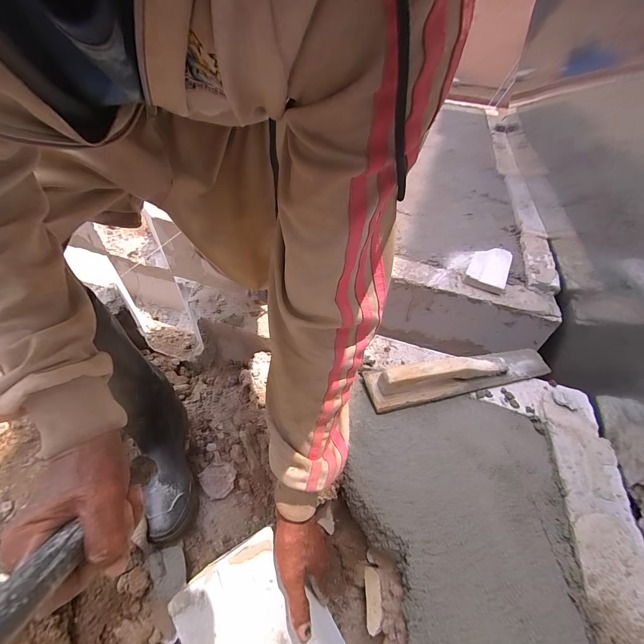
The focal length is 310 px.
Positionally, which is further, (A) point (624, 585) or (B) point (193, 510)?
(B) point (193, 510)

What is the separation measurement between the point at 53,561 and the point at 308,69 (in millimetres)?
328

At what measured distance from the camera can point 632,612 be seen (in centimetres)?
38.0

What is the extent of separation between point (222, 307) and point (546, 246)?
0.955 meters

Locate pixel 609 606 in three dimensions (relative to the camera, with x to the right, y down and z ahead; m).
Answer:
(0.357, 0.354, 0.383)

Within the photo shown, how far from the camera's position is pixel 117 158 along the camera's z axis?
0.419 metres

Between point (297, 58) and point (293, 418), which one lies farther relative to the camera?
point (293, 418)

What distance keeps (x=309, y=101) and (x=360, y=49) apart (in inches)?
1.75

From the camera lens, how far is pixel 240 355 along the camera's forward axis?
27.59 inches

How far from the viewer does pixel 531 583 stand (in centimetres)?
39.7

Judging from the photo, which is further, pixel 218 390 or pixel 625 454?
pixel 218 390

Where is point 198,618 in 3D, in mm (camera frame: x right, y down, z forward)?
(-149, 358, 372)

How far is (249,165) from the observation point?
52.4cm

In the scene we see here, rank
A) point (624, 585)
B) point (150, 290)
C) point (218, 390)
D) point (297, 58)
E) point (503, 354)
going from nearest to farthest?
point (297, 58) < point (624, 585) < point (503, 354) < point (218, 390) < point (150, 290)

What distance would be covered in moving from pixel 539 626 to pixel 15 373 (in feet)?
1.998

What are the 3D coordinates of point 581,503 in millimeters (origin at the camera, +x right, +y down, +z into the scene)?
(390, 273, 463)

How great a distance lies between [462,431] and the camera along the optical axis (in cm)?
52.8

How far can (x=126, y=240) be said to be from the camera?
1.166m

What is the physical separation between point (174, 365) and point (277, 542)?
0.559 meters

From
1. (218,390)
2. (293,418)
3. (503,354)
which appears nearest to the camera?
(293,418)

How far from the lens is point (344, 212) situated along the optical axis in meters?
0.216

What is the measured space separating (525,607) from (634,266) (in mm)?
560

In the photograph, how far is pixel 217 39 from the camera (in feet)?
0.514
